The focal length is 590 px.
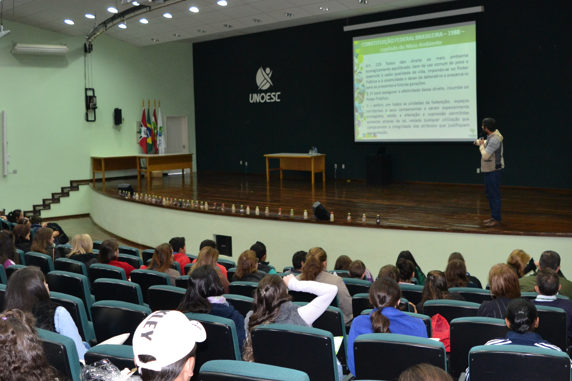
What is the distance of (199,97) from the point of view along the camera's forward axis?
1820 cm

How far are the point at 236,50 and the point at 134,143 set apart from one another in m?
3.95

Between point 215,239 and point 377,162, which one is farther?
point 377,162

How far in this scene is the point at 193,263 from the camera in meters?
5.25

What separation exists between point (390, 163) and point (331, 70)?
2.93 metres

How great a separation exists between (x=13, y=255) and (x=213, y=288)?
2859 millimetres

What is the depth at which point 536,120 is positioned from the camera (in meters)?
11.2

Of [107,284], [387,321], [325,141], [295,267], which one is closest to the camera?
[387,321]

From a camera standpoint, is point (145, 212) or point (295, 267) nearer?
point (295, 267)

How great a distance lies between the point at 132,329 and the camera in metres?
3.33

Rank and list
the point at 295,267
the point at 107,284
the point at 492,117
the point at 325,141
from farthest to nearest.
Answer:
the point at 325,141
the point at 492,117
the point at 295,267
the point at 107,284

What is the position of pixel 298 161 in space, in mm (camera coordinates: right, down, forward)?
(328, -716, 14402)

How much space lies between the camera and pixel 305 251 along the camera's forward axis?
730 centimetres

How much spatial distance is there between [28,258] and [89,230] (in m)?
7.91

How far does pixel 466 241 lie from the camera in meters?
7.34

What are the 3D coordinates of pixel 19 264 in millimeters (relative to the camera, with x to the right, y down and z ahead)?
(-2366, 658, 5414)

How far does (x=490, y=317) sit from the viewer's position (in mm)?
3142

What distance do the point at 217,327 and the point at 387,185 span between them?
10696 mm

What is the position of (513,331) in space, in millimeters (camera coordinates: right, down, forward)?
(1071, 662, 2712)

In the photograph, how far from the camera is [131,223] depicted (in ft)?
38.7

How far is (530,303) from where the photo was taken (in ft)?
8.87

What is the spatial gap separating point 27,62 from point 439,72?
378 inches

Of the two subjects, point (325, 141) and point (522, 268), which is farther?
point (325, 141)
